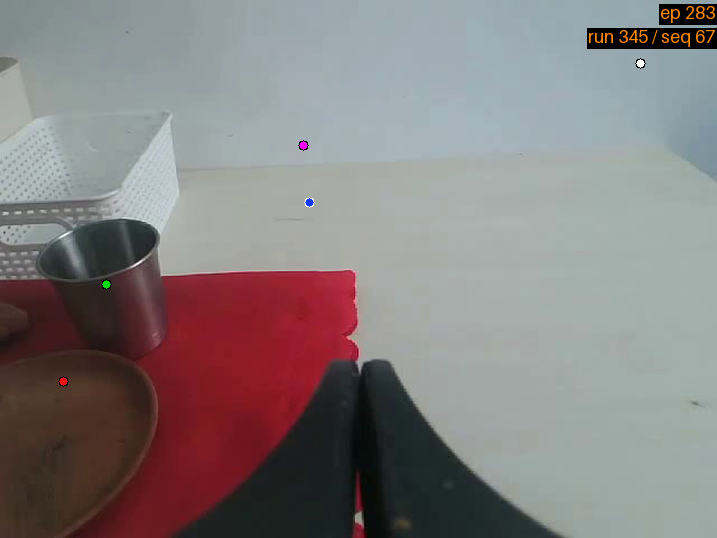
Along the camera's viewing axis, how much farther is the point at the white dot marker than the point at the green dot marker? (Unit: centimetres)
27.8
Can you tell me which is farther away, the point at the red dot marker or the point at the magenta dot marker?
point at the magenta dot marker
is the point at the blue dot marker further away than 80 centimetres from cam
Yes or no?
no
